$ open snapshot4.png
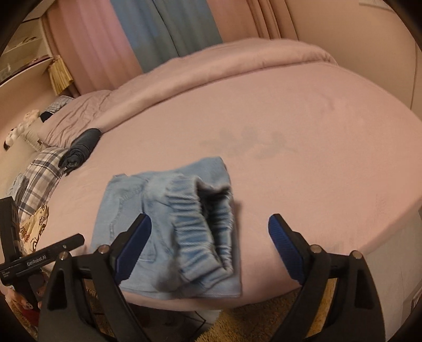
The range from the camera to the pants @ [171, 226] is 13.6cm.
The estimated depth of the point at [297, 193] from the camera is 17.4cm.
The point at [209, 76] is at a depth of 57.2cm.
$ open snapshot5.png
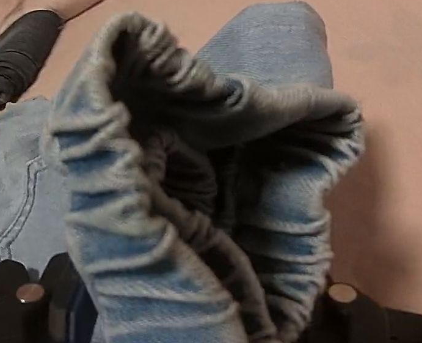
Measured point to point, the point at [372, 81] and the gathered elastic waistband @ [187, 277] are 21.1cm apart.
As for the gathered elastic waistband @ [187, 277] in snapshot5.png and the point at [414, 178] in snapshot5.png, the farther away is the point at [414, 178] in snapshot5.png.
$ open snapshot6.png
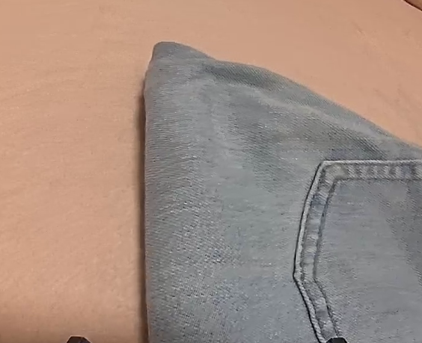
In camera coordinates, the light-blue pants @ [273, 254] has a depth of 13.0cm.
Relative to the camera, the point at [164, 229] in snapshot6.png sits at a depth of 12.6cm.
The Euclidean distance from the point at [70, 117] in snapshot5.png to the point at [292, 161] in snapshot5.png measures 5.8cm.
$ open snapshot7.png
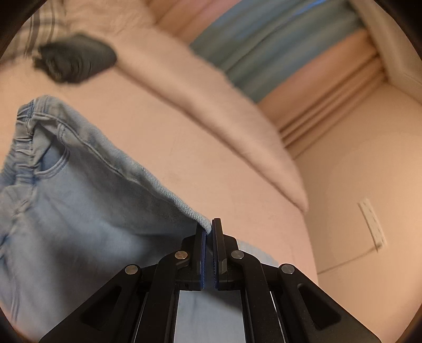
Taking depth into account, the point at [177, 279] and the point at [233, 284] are 2.6cm apart.
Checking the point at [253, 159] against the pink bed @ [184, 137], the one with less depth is the pink bed @ [184, 137].
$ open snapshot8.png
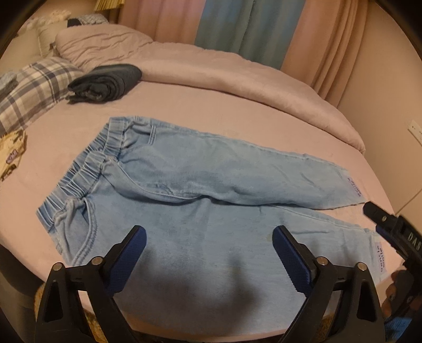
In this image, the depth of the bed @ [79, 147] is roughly 23.5cm.
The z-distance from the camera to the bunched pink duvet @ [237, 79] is 53.6cm.
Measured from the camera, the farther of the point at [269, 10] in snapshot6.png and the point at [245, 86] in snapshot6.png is the point at [269, 10] in snapshot6.png.
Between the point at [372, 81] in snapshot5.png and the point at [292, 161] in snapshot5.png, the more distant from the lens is the point at [372, 81] in snapshot5.png.
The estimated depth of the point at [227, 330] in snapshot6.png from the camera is 10.7cm.
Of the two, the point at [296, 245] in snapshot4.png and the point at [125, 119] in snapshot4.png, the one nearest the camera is the point at [296, 245] in snapshot4.png.
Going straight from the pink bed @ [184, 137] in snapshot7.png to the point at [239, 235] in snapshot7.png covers 29.6cm.
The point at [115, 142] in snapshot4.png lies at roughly 52.4cm from the camera.
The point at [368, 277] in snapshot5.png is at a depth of 16.4cm.
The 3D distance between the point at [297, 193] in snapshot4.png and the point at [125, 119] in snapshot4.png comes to 77.0cm.
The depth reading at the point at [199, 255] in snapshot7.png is 7.8cm.
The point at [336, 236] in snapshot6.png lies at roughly 14.5cm from the camera.
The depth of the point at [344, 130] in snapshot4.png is 20.7cm.
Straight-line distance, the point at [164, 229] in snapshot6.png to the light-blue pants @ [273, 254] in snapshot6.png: 4.0cm.
